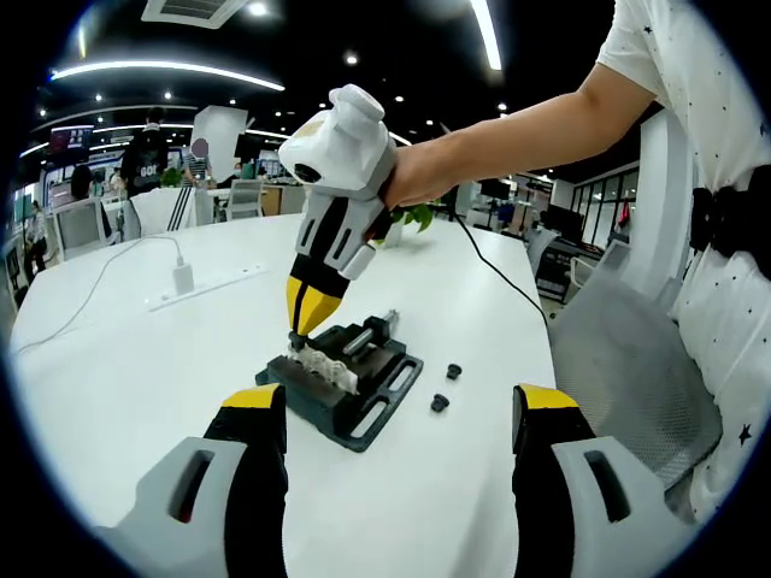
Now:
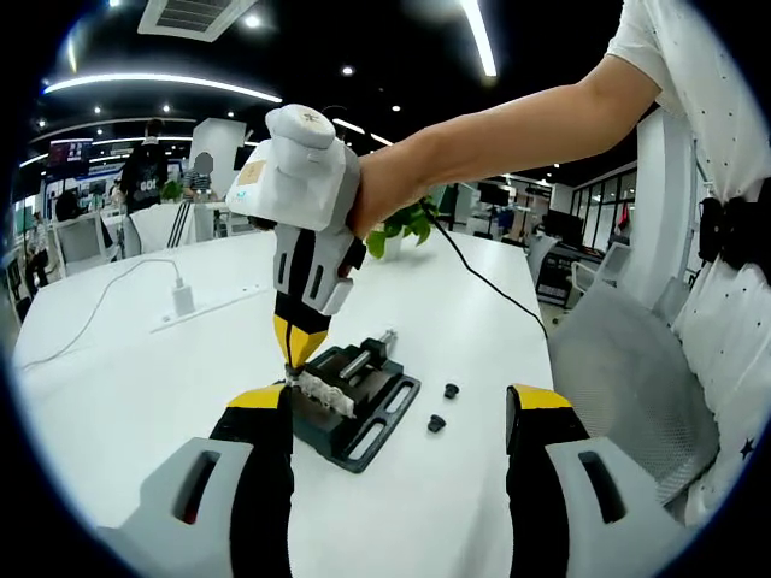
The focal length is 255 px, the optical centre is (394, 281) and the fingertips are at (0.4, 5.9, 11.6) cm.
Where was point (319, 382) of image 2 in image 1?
[322, 356]
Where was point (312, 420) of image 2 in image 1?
[314, 394]
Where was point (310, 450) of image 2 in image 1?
[311, 429]
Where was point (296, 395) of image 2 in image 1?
[297, 371]
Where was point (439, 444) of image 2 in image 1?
[442, 424]
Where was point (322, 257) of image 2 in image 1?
[351, 220]
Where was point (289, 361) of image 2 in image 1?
[295, 329]
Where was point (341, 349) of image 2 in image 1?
[343, 328]
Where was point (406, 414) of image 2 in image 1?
[409, 394]
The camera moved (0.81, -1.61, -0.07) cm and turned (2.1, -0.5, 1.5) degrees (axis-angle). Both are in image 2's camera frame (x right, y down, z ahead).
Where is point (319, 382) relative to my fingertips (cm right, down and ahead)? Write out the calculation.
Match in image 1: (322, 356)
Lens distortion: too large to triangulate
Depth ~ 21.9 cm
Right of the camera ~ -7.0 cm
Down from the camera ~ 9.4 cm
Offset = (right, down, depth) - fingertips = (-7.0, 9.4, 21.9) - (0.4, 5.9, 11.6) = (-7.4, 3.5, 10.3) cm
Between the fingers? no
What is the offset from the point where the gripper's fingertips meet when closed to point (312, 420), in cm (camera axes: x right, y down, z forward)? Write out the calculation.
Match in image 1: (314, 394)
Lens distortion: too large to triangulate
Depth ~ 18.2 cm
Right of the camera ~ -6.9 cm
Down from the camera ~ 11.6 cm
Offset = (right, down, depth) - fingertips = (-6.9, 11.6, 18.2) - (0.4, 5.9, 11.6) = (-7.3, 5.7, 6.6) cm
Between the fingers? no
